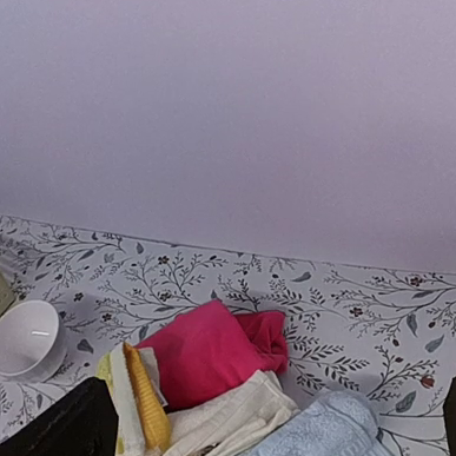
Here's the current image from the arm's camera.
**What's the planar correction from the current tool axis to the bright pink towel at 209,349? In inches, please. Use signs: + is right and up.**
(-2.7, -8.8)

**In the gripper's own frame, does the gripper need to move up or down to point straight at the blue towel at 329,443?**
down

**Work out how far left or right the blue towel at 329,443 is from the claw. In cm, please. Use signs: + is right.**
4.5

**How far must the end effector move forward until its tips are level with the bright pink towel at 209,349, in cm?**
22.6

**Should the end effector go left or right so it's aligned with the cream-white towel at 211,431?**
left

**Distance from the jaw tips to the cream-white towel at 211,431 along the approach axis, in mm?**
133

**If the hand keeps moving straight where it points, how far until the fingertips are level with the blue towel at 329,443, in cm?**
11.5

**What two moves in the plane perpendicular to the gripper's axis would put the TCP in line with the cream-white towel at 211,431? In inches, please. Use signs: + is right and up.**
(-2.3, -9.3)

